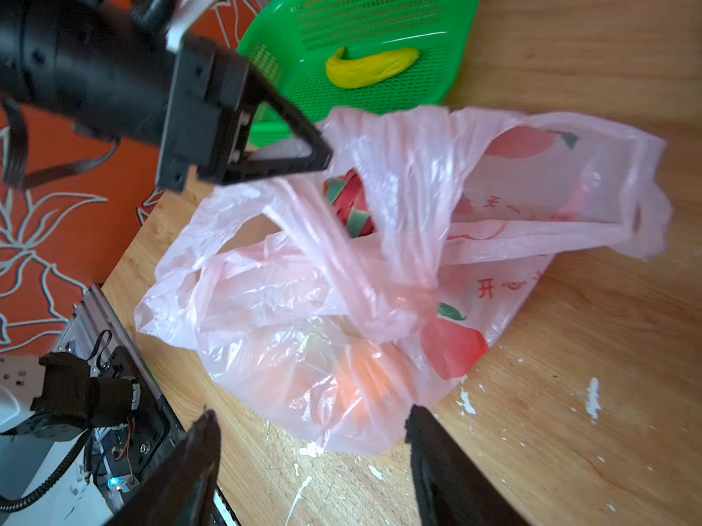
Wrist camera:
the surface at (161, 171) vs the surface at (429, 429), which is further away
[A] the surface at (161, 171) [B] the surface at (429, 429)
[A] the surface at (161, 171)

please estimate depth for the surface at (517, 448)
[A] 38cm [B] 55cm [C] 18cm [D] 26cm
[D] 26cm

Which is the more distant of the surface at (177, 507) and the surface at (179, 171)?
[A] the surface at (177, 507) [B] the surface at (179, 171)
[B] the surface at (179, 171)

